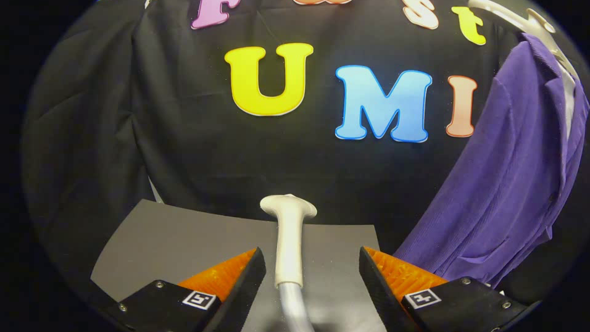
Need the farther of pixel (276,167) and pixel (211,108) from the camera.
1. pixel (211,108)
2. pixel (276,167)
2
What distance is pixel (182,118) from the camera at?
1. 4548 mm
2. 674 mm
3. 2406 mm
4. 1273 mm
2
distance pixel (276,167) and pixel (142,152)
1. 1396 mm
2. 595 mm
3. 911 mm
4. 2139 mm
2
